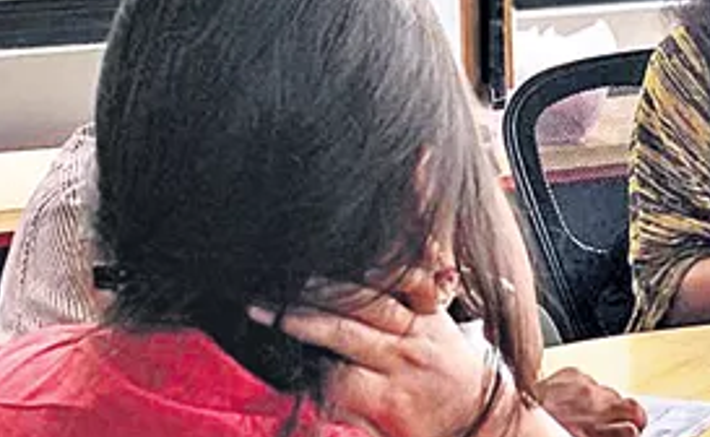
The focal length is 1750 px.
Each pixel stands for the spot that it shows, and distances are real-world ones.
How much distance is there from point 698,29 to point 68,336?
1.58m

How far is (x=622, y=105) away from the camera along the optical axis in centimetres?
243

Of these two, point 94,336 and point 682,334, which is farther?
point 682,334

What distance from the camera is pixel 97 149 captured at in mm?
899

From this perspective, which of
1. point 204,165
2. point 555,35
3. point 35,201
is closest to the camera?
point 204,165

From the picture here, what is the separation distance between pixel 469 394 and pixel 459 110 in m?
0.20

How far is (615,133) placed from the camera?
2416 millimetres

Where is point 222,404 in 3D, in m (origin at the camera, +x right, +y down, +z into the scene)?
(-0.06, 0.09, 0.86)

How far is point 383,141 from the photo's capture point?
876mm

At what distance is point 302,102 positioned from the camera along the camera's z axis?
2.82 ft

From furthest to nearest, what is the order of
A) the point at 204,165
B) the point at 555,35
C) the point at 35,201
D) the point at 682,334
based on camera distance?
the point at 555,35 > the point at 682,334 > the point at 35,201 > the point at 204,165

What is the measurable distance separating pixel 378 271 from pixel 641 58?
1616 millimetres

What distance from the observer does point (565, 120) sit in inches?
93.6

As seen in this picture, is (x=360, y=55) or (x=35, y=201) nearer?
(x=360, y=55)

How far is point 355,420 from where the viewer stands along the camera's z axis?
0.97 metres

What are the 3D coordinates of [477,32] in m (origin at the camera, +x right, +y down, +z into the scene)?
(0.23, -0.35, 3.29)

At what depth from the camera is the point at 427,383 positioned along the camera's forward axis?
1.02m

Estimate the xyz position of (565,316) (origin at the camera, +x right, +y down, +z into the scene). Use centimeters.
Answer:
(28, 13, 232)

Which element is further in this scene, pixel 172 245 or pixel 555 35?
pixel 555 35

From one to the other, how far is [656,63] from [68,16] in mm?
1793

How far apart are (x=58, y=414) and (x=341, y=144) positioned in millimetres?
192

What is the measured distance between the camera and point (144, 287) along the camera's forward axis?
887mm

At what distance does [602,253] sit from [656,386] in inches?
21.3
